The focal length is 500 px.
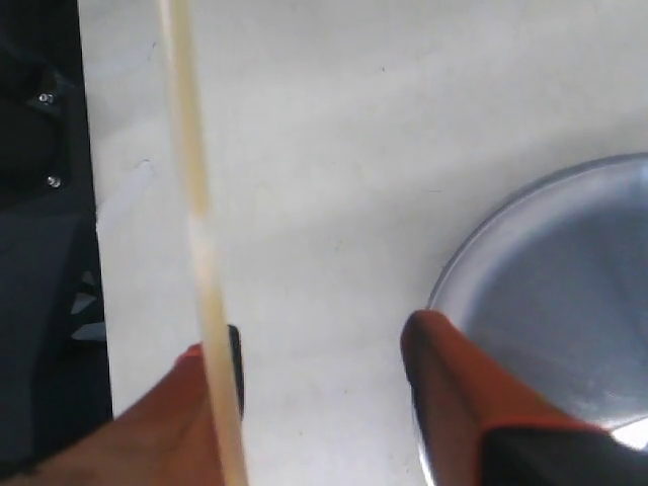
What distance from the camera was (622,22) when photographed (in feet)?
1.004

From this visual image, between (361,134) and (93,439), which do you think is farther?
(361,134)

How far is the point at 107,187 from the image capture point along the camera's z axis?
401mm

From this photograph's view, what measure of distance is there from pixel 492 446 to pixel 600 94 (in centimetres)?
29.1

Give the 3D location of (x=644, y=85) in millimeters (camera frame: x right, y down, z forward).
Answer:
(188, -80, 295)

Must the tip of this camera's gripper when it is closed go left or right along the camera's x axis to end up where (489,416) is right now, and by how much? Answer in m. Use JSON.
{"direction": "right", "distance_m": 0.023}

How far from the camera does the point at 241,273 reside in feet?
1.142

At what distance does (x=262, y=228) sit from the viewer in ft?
1.151

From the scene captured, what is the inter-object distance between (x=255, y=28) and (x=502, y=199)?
0.747 ft

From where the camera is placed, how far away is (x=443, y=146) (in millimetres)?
323

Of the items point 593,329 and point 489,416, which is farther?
point 593,329

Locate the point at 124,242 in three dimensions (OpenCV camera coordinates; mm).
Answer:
(-152, 15, 384)

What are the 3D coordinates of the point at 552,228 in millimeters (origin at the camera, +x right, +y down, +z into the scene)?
(131, 3, 286)

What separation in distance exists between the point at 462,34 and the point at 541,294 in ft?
0.579

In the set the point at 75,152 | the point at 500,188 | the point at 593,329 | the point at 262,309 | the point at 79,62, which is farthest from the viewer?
the point at 79,62

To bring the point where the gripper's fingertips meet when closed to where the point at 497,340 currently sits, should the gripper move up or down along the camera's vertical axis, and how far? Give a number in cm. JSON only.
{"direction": "down", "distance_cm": 3.3}

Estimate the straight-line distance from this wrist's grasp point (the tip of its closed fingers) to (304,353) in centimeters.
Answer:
20.9

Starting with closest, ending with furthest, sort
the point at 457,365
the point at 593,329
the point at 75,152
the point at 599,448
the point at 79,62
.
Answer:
the point at 599,448 < the point at 457,365 < the point at 593,329 < the point at 75,152 < the point at 79,62

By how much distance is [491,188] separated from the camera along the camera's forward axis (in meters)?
0.308

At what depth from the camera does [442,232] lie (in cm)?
31.2

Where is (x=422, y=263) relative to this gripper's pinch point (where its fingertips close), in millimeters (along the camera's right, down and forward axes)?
(61, -8, 191)

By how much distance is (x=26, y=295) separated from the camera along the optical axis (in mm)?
428

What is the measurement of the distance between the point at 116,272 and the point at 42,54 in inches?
12.13

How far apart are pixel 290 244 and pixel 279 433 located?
12.1 centimetres

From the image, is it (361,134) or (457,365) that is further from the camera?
(361,134)

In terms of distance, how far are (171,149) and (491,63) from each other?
240 millimetres

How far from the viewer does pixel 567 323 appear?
0.278 m
